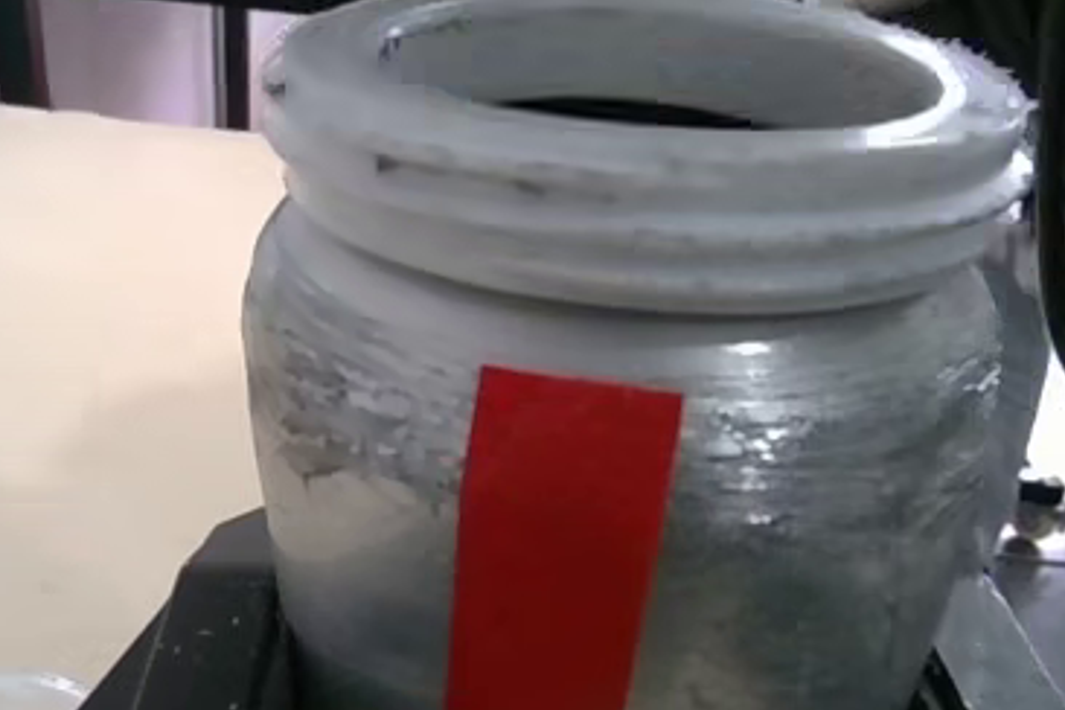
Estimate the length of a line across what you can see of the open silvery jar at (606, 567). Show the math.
Actual size ≈ 3.9 cm
Edges: (277, 567), (958, 567)
Apparent size = 958 − 277 = 681 px
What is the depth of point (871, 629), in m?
0.061
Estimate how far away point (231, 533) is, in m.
0.080
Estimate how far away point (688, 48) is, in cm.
7.5
